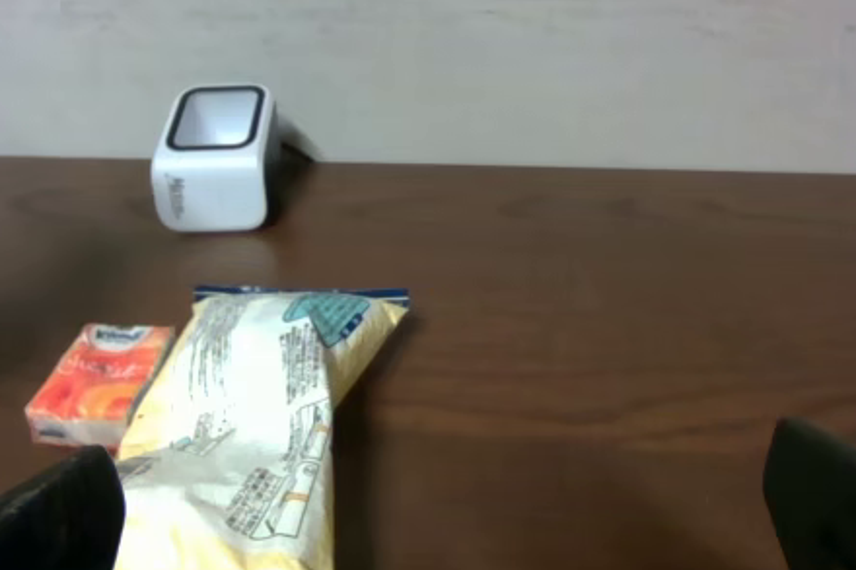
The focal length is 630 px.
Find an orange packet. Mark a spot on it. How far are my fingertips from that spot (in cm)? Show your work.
Where the fingertips would meet: pixel (426, 494), depth ≈ 9.5 cm
Orange packet: pixel (76, 409), depth ≈ 29.9 cm
Ahead = object depth - fingertip depth = 29.9 - 9.5 = 20.4 cm
Right of the fingertips ≈ -16.7 cm
Down from the fingertips ≈ 3.6 cm
Distance = √(ahead² + right² + down²) = √(20.4² + (-16.7)² + 3.6²) = 26.6 cm
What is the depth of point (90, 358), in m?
0.328
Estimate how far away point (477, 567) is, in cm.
25.6
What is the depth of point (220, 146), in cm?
48.4
